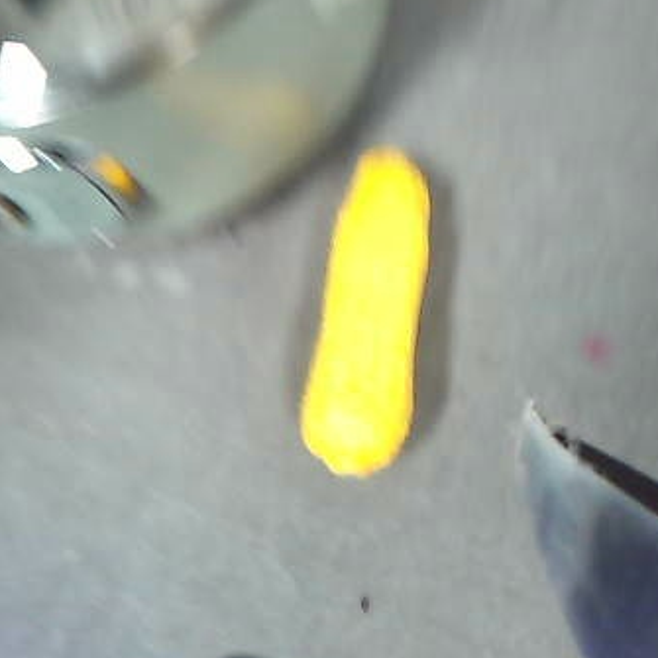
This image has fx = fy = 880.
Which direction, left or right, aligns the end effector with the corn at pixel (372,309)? right
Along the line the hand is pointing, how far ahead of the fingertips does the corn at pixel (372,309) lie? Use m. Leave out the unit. 0.220
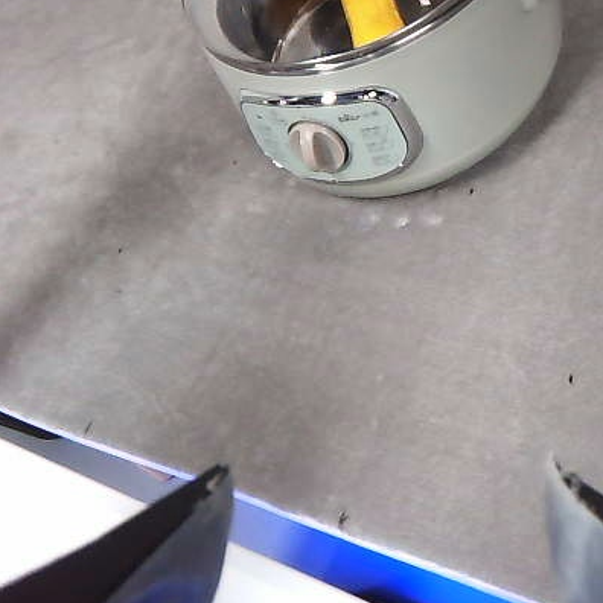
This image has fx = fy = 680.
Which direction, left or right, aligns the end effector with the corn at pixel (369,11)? left
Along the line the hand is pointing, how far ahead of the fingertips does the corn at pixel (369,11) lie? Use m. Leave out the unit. 0.427
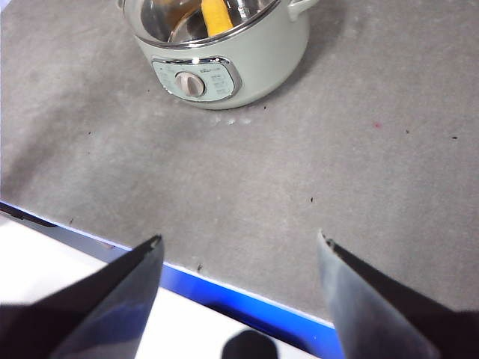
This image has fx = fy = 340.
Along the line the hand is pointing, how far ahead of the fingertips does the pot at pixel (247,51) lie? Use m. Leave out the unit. 0.333
